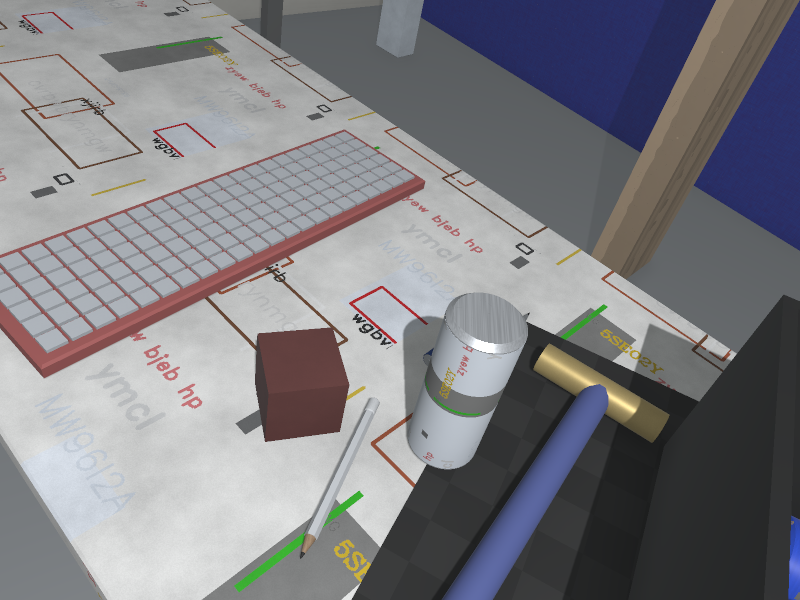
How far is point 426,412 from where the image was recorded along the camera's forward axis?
1.473 ft

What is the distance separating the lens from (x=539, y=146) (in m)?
2.680

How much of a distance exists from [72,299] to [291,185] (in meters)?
0.248

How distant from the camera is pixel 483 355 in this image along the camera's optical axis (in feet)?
1.286

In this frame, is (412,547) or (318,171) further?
(318,171)

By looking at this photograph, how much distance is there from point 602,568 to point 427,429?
150 millimetres

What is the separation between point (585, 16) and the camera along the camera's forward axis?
2.789m

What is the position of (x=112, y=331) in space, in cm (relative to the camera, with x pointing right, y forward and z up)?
(-21.9, 49.9, -2.4)

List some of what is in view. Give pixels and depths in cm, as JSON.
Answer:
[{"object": "hammer", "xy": [551, 468], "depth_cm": 46.6}, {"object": "can", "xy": [465, 378], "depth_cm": 40.8}]

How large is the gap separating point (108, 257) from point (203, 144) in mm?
229

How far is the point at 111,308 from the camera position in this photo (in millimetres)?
512

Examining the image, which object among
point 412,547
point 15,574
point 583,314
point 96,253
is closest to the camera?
point 412,547

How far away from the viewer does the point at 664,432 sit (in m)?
0.545

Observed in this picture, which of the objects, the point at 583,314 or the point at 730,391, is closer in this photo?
the point at 730,391

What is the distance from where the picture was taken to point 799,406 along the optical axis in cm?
44.8

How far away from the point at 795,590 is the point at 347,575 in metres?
0.276

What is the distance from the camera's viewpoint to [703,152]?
6.083 feet

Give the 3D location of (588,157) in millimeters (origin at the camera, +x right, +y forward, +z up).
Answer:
(773, 2688, 584)
